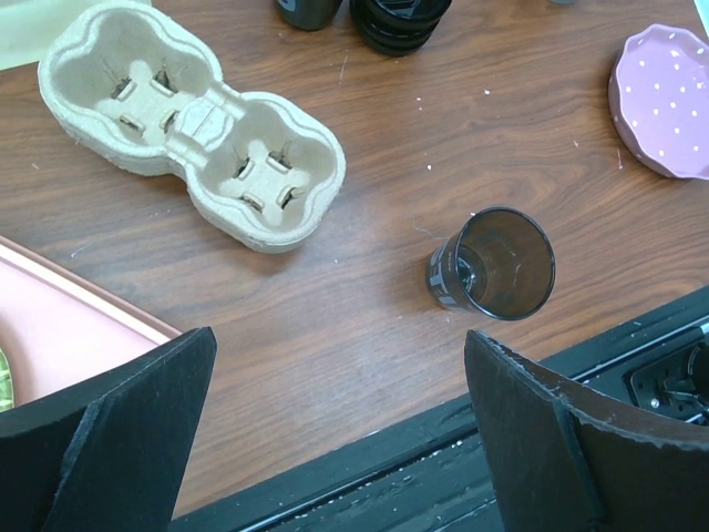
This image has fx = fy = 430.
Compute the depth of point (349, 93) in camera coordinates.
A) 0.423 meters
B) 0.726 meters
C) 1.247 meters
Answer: A
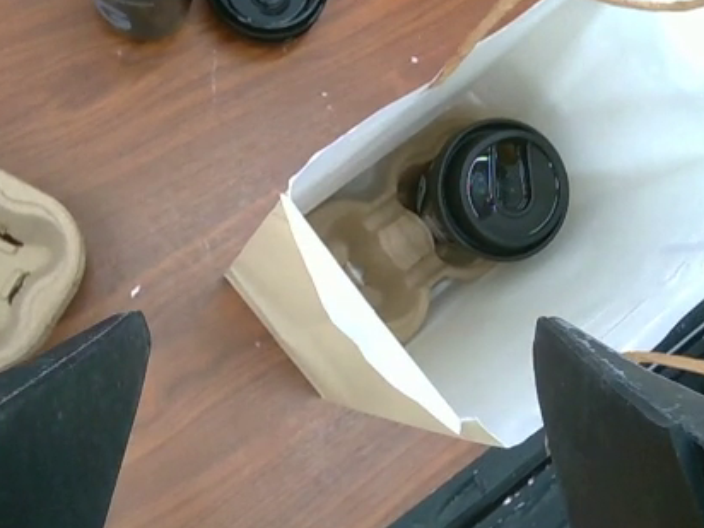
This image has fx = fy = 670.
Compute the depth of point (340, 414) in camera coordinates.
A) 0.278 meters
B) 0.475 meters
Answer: B
